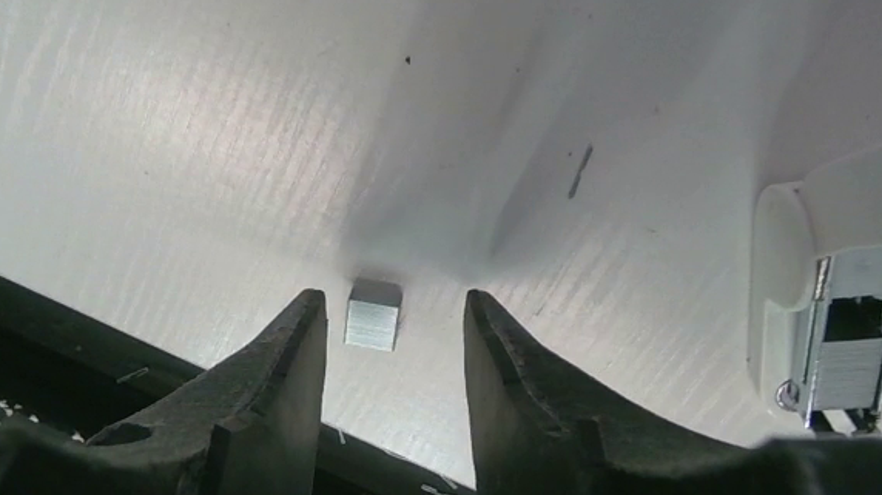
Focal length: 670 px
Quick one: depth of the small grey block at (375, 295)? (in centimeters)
16.3cm
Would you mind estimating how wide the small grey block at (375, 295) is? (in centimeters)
1.2cm
